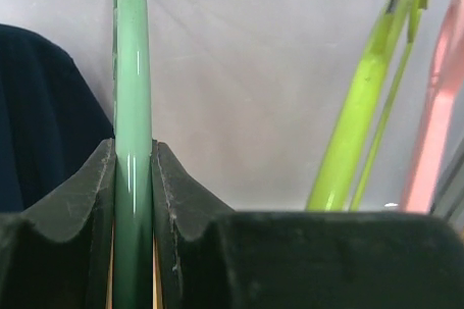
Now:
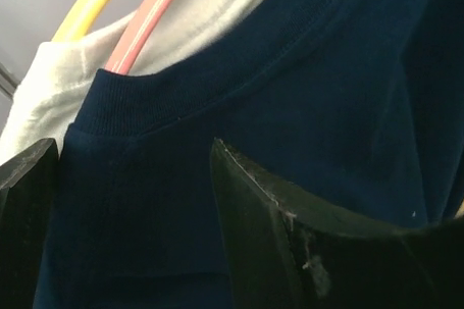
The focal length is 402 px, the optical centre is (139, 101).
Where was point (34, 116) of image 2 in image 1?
out of view
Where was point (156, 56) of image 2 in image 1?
out of view
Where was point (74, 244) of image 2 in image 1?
out of view
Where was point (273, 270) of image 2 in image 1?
on the gripper
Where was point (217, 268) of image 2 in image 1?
out of view
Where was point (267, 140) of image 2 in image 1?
out of view
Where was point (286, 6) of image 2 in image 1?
out of view
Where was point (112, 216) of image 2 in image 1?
out of view
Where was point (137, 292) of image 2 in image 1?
out of view
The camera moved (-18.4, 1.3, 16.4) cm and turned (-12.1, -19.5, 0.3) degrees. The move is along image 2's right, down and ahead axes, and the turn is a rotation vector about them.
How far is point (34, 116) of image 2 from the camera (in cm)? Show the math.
In image 1: out of view, so can't triangulate
Depth ~ 14.4 cm
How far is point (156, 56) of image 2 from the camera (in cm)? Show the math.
In image 1: out of view, so can't triangulate
Depth ~ 15.4 cm
